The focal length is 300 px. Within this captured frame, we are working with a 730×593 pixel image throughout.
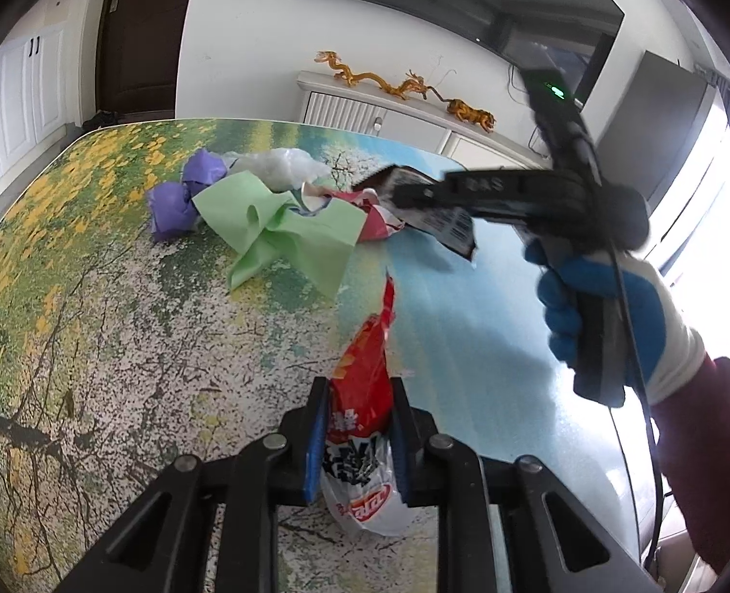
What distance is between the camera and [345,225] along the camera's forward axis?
14.3cm

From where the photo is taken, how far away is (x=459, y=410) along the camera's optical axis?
0.148 m

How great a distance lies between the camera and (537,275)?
273mm

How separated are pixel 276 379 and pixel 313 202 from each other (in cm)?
11.7

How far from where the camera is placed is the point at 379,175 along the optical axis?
22.8cm

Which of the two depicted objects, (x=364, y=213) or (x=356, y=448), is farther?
(x=364, y=213)

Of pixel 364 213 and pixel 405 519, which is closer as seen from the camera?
pixel 405 519

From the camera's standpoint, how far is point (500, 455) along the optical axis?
0.135 meters

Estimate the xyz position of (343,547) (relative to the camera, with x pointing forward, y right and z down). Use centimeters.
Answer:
(8.8, -0.8, 10.2)

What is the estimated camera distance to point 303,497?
2.46 inches

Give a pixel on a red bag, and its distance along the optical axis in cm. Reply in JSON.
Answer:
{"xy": [362, 393], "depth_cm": 9.8}

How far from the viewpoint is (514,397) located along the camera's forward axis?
0.164 m

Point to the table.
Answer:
(96, 320)

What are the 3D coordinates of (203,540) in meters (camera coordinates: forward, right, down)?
(0.047, -0.041, 0.061)

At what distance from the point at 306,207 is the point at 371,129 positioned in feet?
3.369

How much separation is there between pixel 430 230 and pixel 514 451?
0.163m

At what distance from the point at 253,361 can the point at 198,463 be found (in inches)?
2.76

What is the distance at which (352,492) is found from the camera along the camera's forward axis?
3.70 inches

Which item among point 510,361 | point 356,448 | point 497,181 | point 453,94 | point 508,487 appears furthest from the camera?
point 453,94
